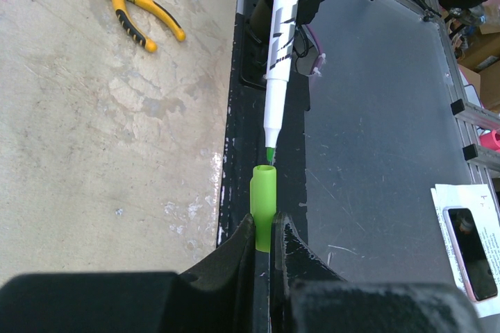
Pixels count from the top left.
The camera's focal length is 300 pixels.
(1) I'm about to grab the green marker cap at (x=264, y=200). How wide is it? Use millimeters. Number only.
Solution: 12
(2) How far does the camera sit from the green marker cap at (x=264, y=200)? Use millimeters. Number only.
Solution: 139
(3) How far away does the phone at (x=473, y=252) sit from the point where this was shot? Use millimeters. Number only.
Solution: 508
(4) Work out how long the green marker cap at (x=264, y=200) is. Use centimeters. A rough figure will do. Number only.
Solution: 4
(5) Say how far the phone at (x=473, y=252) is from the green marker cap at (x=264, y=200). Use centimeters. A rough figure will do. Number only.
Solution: 51
